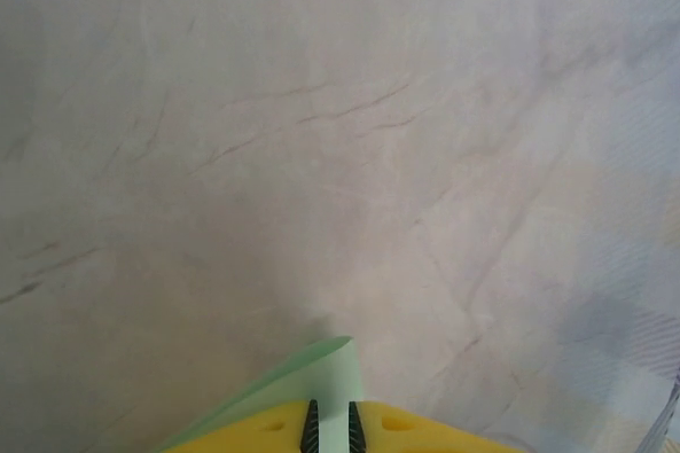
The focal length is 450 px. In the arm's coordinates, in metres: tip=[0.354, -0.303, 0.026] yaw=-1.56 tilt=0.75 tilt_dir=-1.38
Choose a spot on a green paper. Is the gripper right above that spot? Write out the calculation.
Green paper: pixel (321, 372)
Going straight down, the gripper lands at: (310, 406)
Gap right in the image ≈ 0.002 m
Gap up in the image ≈ 0.008 m
Image right, in the arm's axes = (cos(yaw), sin(yaw)) = (cos(-1.56), sin(-1.56)) = (0.011, -1.000)
Image up, in the arm's axes = (-sin(yaw), cos(yaw)) = (1.000, 0.011)
Move = gap right * image right + gap up * image up = 0.002 * (0.011, -1.000) + 0.008 * (1.000, 0.011) = (0.008, -0.002) m
Target = tip + move = (0.354, -0.303) + (0.008, -0.002) = (0.362, -0.305) m
Length of the move = sqrt(0.008^2 + (-0.002)^2) = 0.008 m
Lined up (within 0.02 m)? 0.008 < 0.02, so yes
